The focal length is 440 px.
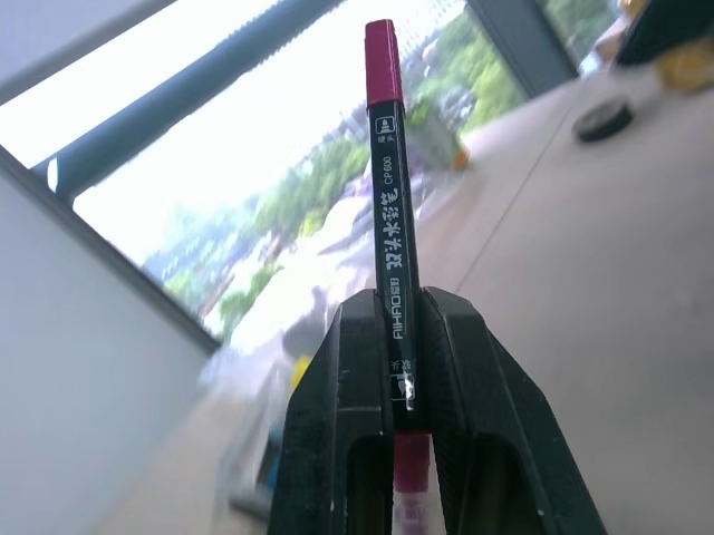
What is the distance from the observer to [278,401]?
0.396m

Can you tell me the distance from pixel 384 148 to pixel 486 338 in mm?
51

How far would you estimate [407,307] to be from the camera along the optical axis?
85 millimetres

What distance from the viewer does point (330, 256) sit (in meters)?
0.524

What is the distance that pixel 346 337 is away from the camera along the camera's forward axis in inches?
2.91

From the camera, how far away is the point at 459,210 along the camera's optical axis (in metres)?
0.493

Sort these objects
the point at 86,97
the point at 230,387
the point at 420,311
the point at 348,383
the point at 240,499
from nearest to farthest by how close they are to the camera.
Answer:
1. the point at 348,383
2. the point at 420,311
3. the point at 240,499
4. the point at 230,387
5. the point at 86,97

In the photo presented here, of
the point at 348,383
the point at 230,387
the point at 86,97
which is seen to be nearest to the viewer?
the point at 348,383

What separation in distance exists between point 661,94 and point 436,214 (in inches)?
9.42

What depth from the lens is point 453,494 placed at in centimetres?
6.5

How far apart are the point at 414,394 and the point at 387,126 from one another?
0.062 meters

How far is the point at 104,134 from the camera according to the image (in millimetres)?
778

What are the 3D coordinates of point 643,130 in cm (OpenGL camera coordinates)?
(23.8, 11.6, -36.5)

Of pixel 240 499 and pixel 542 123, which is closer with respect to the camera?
pixel 240 499

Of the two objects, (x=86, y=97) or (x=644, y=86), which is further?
(x=86, y=97)

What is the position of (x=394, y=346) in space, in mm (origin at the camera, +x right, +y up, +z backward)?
(7, -14, -81)

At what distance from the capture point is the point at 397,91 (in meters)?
0.108

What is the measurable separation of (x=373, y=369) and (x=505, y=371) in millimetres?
20

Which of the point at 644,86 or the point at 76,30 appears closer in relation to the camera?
the point at 644,86

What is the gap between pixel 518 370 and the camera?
0.069 meters

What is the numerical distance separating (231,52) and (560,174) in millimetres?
846

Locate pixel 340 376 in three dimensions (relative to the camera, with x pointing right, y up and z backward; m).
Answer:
(-0.002, -0.016, -0.065)

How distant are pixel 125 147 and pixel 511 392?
90.9cm
